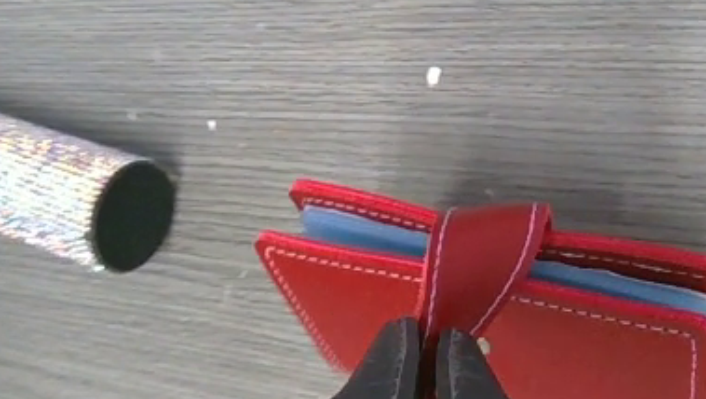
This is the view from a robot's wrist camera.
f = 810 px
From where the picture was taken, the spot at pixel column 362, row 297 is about 7 in away.
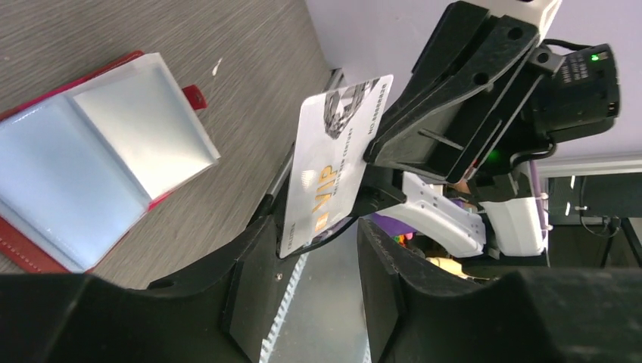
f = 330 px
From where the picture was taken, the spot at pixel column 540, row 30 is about 8 in away.
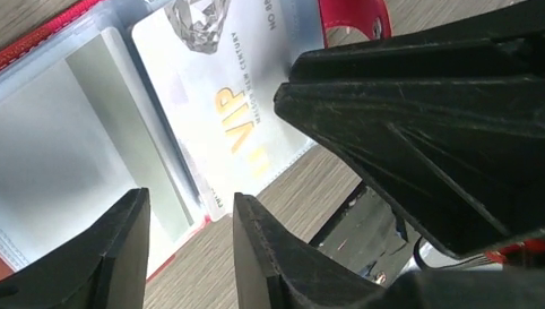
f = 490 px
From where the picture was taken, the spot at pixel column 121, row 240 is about 4 in away.
